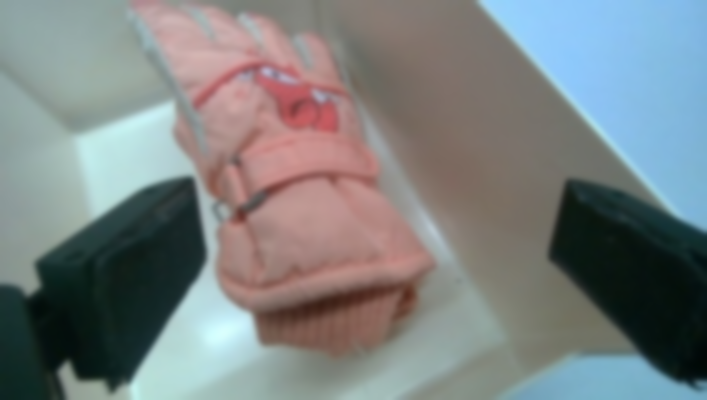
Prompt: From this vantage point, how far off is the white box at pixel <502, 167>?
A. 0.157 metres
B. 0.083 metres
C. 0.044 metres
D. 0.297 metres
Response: A.

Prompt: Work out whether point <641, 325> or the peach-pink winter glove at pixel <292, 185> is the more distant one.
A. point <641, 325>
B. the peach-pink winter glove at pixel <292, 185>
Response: B.

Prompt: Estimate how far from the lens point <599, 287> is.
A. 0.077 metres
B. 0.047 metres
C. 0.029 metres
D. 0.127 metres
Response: A.

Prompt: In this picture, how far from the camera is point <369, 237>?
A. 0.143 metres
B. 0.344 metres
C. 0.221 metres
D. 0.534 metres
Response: A.

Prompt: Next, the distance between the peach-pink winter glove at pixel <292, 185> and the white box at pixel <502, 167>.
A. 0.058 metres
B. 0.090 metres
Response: B.

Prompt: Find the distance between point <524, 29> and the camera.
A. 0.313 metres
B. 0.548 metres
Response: A.

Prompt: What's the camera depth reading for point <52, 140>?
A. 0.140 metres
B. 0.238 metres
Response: B.

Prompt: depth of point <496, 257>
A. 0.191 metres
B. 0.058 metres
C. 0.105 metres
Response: A.

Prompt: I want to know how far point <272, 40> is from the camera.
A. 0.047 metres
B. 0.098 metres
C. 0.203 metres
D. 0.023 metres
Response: C.

